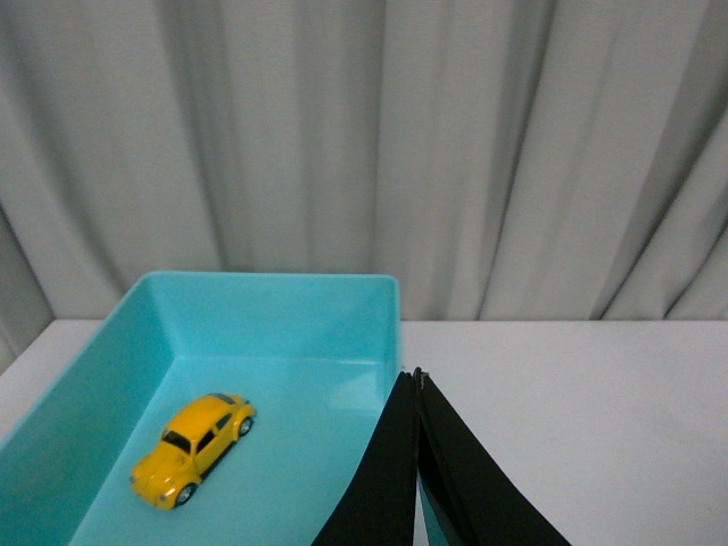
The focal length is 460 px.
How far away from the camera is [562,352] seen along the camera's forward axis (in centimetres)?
48.7

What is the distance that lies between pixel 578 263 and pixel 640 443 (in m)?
0.179

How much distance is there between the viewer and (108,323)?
0.361m

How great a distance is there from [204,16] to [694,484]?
0.542m

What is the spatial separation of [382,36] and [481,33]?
0.255 ft

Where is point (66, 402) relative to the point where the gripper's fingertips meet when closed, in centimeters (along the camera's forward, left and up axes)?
(21.0, 21.5, -6.4)

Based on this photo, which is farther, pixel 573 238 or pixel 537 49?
pixel 573 238

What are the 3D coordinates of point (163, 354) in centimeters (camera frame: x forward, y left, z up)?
(44.2, 19.6, -7.3)

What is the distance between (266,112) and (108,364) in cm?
24.4

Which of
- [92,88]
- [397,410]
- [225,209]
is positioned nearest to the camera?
[397,410]

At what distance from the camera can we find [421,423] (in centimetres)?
8.0

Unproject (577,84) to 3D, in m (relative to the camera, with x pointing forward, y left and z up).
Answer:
(0.363, -0.172, 0.157)

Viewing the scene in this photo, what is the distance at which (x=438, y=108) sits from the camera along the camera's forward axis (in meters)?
0.383

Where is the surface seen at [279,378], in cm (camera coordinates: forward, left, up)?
(44.5, 8.3, -9.7)

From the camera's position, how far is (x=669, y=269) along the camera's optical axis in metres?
0.481

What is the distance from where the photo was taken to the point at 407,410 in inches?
3.28

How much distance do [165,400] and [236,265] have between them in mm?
152

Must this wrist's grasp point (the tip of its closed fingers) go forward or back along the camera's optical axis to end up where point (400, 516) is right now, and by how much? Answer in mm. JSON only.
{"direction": "back", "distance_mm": 40}

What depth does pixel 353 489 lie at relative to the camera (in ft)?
0.216

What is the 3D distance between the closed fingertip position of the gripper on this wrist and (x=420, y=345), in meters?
0.399

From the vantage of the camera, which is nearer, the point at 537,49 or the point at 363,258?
the point at 537,49

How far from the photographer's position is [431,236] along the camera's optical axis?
1.507ft

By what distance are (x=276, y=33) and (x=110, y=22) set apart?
123 millimetres

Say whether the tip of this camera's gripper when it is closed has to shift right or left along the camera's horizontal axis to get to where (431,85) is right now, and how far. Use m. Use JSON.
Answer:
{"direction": "right", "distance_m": 0.047}

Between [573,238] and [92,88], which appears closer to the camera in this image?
[92,88]

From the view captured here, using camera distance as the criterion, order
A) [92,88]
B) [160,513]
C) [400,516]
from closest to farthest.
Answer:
[400,516] → [160,513] → [92,88]

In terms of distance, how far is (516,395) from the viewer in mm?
436
